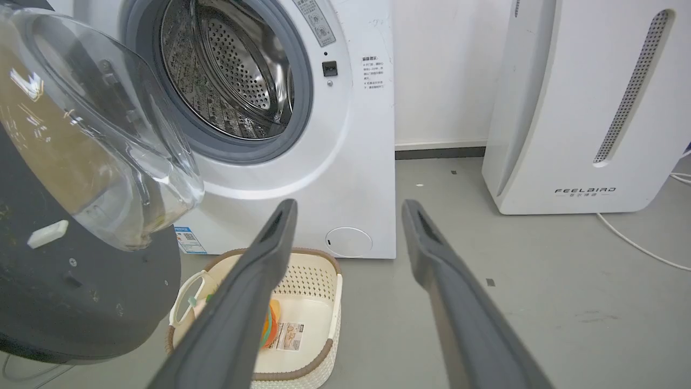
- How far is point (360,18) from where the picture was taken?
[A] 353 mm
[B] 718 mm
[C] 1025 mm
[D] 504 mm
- A
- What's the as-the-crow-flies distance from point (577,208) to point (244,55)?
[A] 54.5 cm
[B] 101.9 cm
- B
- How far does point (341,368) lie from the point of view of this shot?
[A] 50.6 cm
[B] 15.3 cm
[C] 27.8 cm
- A
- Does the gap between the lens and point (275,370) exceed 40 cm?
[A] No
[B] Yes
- B
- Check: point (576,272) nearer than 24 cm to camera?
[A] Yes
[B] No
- B
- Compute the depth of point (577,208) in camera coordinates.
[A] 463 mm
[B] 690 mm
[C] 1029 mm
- B
